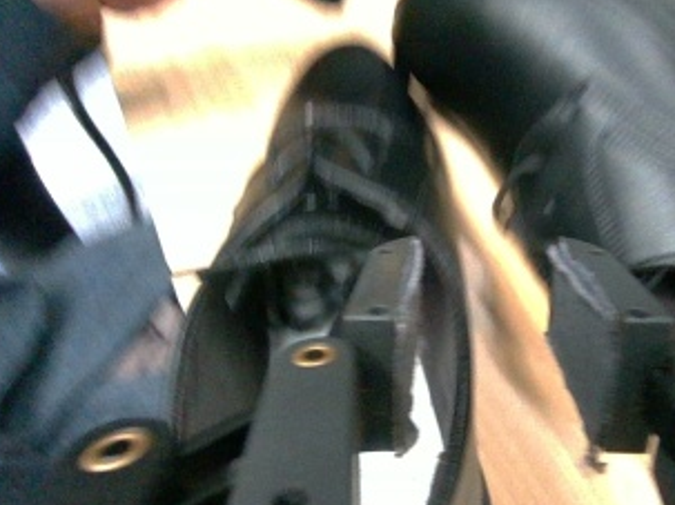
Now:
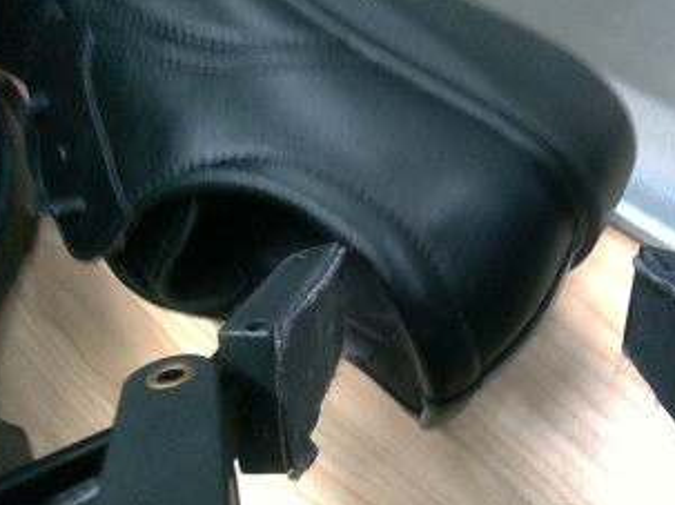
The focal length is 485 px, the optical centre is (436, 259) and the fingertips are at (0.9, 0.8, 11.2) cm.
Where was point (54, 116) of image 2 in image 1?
[547, 181]
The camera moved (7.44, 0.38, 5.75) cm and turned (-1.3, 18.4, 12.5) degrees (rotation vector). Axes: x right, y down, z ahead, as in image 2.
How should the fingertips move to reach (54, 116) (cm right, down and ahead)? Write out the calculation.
In image 1: (547, 181)
Lens distortion: small
Corrected for the turn = (547, 181) rotated by (1.3, -18.4, -12.5) degrees = (370, 166)
Parallax in x = 370 - 54 = 316 px
Pixels from centre = 370 - 436 = -66 px
Depth = (focal length * move right - pixels from centre * move ahead) / parallax = (485 * 7.44 - (-66) * 5.75) / 316 = (3608.4 - (-379.5)) / 316 = 3987.9 / 316 = 12.6 cm
Right of the camera = (x - centre x) * depth / focal length = (54 - 436) * 12.6 / 485 = -9.9 cm
Down from the camera = (y - centre y) * depth / focal length = (116 - 259) * 12.6 / 485 = -3.7 cm
Offset = (right, down, depth) - fingertips = (-9.9, -3.7, 12.6) - (0.9, 0.8, 11.2) = (-10.8, -4.5, 1.4) cm
Would closing now pinch that exact spot? no
